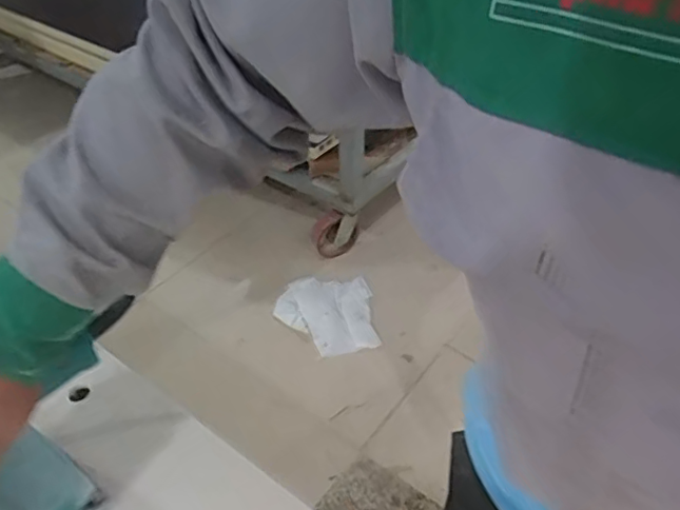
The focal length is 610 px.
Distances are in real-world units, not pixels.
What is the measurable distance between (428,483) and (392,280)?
627 millimetres

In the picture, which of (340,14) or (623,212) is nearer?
(623,212)

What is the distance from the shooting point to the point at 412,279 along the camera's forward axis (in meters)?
1.782

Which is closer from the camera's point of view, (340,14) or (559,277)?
(559,277)

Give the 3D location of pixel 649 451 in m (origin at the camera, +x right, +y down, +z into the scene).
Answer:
(0.123, 0.078, 0.244)

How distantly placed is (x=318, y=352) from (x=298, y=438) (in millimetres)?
267

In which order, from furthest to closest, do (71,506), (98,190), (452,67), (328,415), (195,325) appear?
(195,325)
(328,415)
(71,506)
(98,190)
(452,67)

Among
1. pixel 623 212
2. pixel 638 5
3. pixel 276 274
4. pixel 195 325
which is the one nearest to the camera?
pixel 638 5

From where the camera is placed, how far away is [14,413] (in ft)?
1.200

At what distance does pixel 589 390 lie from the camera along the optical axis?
9.61 inches

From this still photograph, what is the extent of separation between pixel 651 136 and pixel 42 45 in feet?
8.880

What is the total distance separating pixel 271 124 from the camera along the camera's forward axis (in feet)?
1.159

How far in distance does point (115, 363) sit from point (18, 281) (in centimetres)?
23.8

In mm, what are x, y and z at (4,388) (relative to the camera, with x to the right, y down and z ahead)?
(-200, 80, 359)

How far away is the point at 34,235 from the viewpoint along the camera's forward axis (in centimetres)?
35.6

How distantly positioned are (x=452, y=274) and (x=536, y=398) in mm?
1521

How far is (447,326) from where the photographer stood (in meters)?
1.640

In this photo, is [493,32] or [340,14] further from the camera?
[340,14]

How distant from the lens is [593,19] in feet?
0.589

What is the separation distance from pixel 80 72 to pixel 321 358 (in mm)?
1539

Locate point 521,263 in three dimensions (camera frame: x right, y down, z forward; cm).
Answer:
(6.3, 0.3, 21.2)

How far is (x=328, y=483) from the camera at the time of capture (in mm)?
1330

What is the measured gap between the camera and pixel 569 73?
190mm
